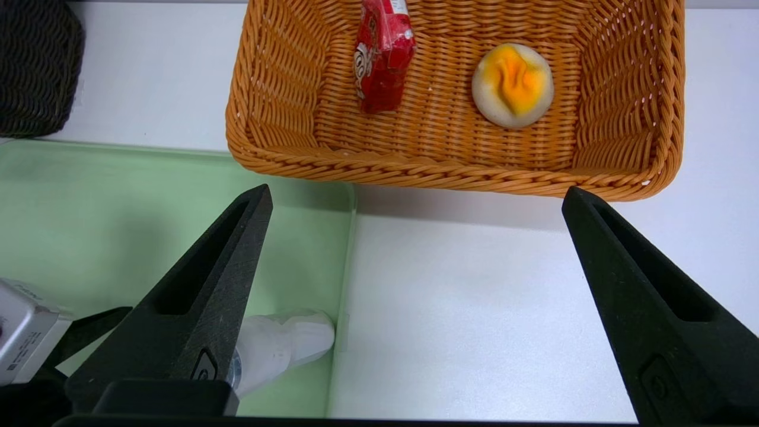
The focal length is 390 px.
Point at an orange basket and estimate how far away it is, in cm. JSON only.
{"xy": [450, 172], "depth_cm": 24.1}
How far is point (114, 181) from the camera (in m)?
0.372
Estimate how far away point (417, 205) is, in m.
0.332
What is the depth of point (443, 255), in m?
0.320
